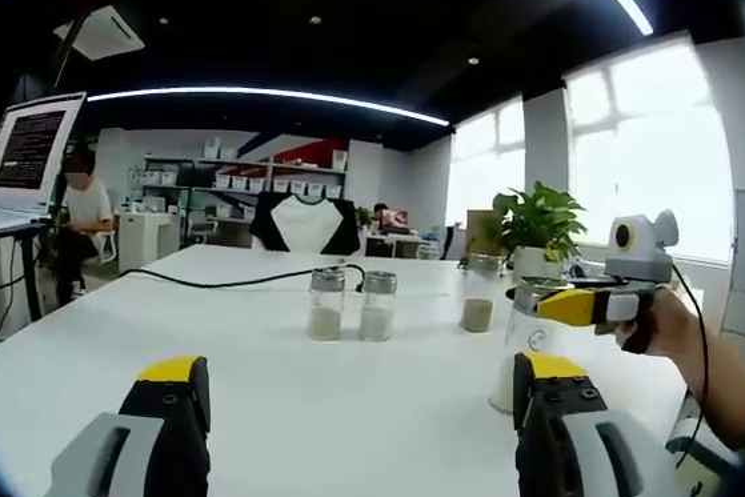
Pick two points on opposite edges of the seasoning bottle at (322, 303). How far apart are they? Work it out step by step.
Physical span: about 4.0 cm
Edge pixels: (310, 303), (342, 305)
Apparent span = sqrt((342 - 310)^2 + (305 - 303)^2) = 32 px
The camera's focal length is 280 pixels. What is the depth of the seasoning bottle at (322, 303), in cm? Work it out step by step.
Distance from the camera = focal length * physical span / apparent span = 280 * 4.0 / 32 = 35.0 cm
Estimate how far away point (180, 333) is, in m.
0.28
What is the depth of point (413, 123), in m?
4.59
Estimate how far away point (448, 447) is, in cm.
15.6
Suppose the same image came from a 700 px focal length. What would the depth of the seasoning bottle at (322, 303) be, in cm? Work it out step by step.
Distance from the camera = focal length * physical span / apparent span = 700 * 4.0 / 32 = 87.5 cm
